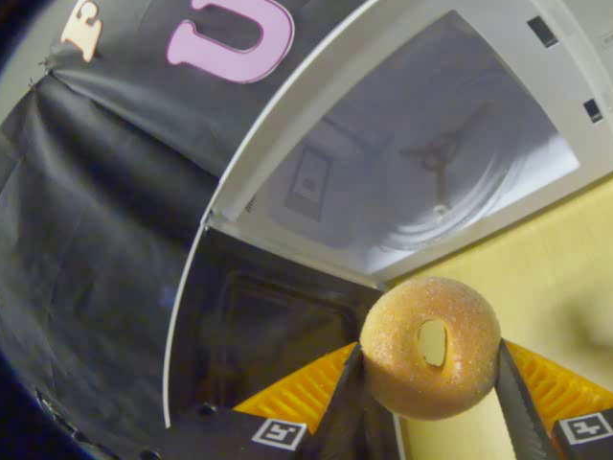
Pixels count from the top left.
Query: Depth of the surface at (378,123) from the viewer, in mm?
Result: 404 millimeters.
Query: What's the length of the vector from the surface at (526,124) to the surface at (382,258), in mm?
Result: 237 millimeters.
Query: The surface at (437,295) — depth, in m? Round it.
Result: 0.13 meters.
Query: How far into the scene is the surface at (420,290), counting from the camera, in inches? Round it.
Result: 5 inches.
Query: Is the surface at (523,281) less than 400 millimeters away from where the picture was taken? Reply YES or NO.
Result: YES.
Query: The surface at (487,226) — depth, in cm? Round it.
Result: 27 centimeters.
